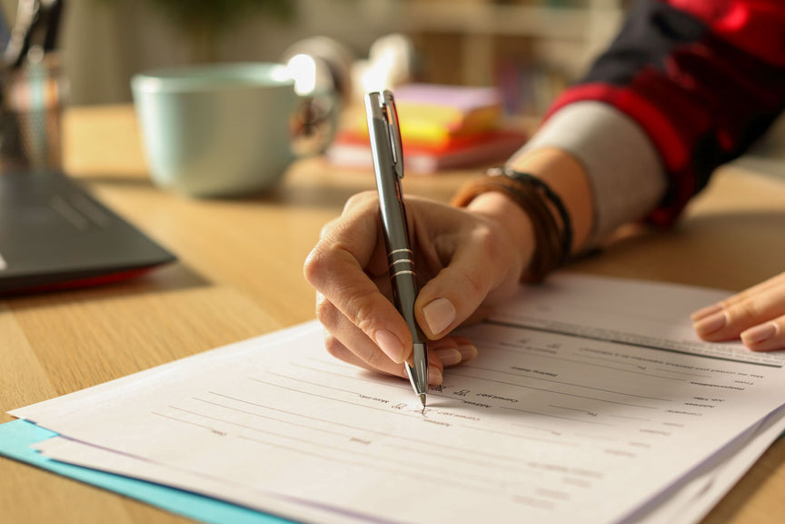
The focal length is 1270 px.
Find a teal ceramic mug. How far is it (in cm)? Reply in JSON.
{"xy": [216, 125], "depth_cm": 80.7}
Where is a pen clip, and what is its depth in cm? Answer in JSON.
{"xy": [393, 131], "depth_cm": 55.5}
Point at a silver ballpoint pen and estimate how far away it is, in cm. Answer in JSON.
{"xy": [395, 224], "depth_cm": 53.4}
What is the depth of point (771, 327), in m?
0.547
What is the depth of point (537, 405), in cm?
49.7
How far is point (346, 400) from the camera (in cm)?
50.3
